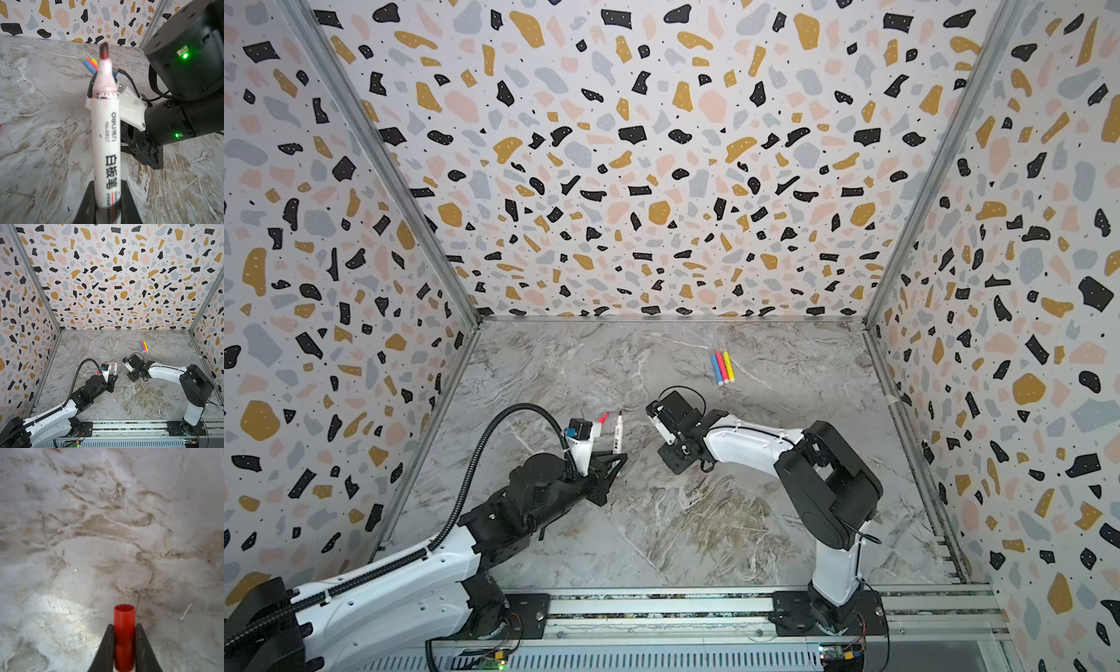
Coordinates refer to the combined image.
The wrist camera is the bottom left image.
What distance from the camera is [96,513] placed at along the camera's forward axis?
11.6 cm

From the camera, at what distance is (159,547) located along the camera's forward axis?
11.4 centimetres

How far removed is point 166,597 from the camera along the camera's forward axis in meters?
0.115

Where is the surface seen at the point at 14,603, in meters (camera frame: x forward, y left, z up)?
(0.121, 0.085, -0.036)

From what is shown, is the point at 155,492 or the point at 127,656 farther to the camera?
the point at 155,492

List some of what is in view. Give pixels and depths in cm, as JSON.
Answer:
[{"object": "red cap", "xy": [124, 616], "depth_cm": 8.3}]

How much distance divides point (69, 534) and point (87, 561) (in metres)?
0.028

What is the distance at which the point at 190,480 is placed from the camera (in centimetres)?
11.1

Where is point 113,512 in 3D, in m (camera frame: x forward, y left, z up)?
(0.115, -0.002, 0.041)

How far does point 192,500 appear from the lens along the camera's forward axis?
0.111 meters

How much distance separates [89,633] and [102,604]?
0.027 metres

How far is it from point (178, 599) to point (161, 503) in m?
0.087

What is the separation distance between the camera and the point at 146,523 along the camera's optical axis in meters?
0.114

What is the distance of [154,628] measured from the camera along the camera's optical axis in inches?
4.57

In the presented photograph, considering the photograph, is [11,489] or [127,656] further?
[11,489]

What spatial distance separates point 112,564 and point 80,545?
33mm

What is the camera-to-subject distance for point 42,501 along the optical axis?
118 millimetres

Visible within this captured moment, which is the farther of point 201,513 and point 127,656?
point 201,513
